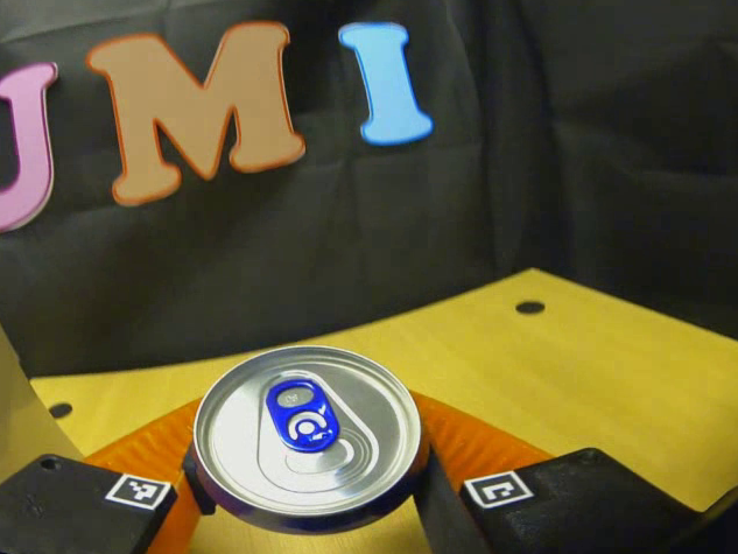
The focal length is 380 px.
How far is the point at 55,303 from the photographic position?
1.495 ft

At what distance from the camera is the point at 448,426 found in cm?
12.3

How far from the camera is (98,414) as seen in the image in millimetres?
411

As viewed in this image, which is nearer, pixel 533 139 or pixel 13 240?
pixel 13 240

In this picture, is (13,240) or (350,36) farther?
(350,36)

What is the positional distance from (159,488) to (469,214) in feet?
2.301

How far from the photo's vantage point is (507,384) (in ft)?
1.437

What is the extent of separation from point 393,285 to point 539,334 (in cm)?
29.5

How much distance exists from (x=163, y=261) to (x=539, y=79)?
0.826 meters

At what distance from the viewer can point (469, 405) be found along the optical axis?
1.367 feet

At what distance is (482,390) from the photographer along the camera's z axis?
438 mm

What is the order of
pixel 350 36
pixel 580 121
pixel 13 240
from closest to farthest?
pixel 13 240
pixel 350 36
pixel 580 121

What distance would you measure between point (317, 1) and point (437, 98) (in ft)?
1.011

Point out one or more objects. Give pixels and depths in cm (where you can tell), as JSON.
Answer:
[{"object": "pop can", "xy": [308, 436], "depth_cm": 10.7}, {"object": "table", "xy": [619, 383]}]

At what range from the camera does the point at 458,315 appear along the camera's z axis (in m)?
0.641

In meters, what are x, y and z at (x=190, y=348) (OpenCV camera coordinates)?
(-0.307, 0.153, 0.589)

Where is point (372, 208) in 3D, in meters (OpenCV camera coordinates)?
(0.007, -0.136, 0.636)

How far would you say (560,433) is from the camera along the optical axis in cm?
33.4
